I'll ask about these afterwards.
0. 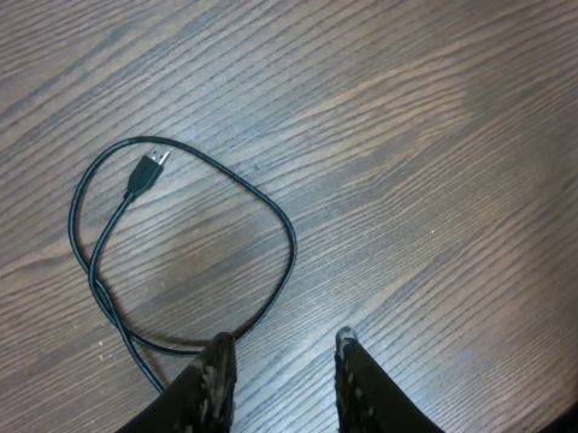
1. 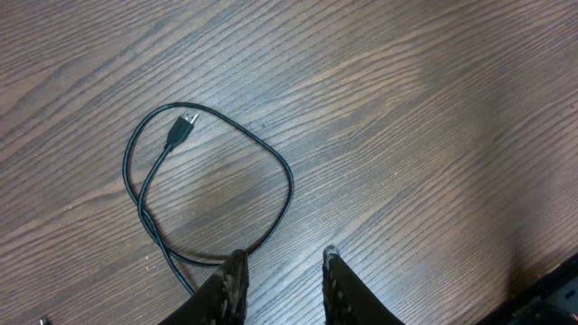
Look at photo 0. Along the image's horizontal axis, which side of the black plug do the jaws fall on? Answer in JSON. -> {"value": "right"}
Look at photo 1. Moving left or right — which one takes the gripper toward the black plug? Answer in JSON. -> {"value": "left"}
